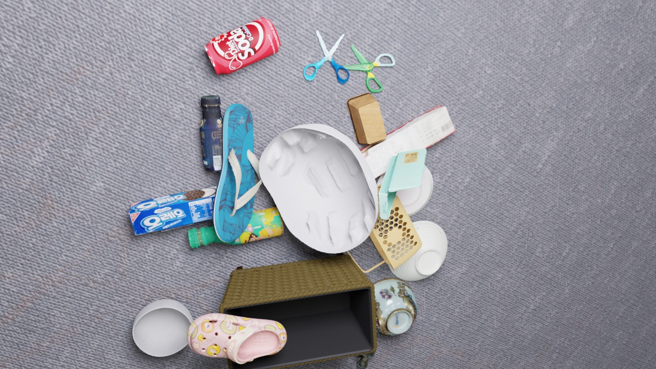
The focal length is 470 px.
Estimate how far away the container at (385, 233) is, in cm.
113.5
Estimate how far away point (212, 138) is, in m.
0.972
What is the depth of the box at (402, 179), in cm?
102.6
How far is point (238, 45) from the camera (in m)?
0.916
